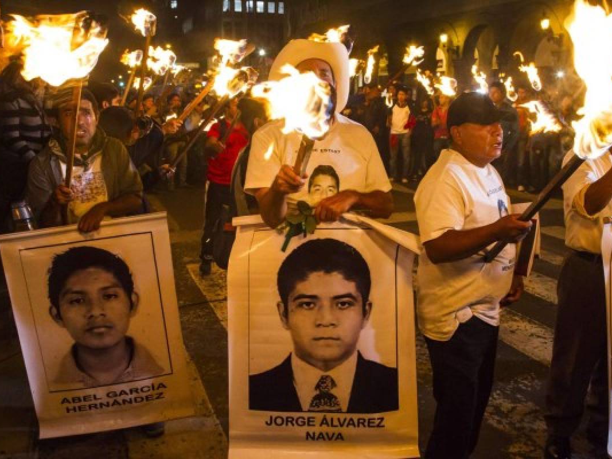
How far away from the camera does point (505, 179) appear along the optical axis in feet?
44.7

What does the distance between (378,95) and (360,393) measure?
12.6 metres

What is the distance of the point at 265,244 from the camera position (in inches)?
129

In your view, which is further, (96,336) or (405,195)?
(405,195)

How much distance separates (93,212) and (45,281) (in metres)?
0.46

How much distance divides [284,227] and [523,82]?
853 inches

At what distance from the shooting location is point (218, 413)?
4.32 metres

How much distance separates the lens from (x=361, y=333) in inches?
130

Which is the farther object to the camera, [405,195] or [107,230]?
[405,195]

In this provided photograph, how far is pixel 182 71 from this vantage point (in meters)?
12.1

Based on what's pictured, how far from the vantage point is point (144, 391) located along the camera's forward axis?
151 inches

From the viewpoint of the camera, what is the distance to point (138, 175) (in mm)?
4144

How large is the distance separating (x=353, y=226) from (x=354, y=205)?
0.11 meters

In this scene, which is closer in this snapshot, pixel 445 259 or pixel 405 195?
pixel 445 259

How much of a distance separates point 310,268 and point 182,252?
5.58 meters

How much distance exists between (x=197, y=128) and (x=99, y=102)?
104 inches

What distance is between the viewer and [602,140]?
8.24 ft

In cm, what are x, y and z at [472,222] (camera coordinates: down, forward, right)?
(-3, 302, 77)

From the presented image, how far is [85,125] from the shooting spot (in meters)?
3.90

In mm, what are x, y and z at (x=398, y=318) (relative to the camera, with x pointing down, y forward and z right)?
(450, 3317, 466)

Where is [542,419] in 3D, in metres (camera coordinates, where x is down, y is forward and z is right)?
(1.23, 4.24, 1.53)

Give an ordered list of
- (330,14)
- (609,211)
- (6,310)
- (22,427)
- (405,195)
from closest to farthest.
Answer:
1. (609,211)
2. (22,427)
3. (6,310)
4. (405,195)
5. (330,14)

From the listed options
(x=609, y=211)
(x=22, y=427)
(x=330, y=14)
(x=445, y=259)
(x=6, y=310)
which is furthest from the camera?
(x=330, y=14)
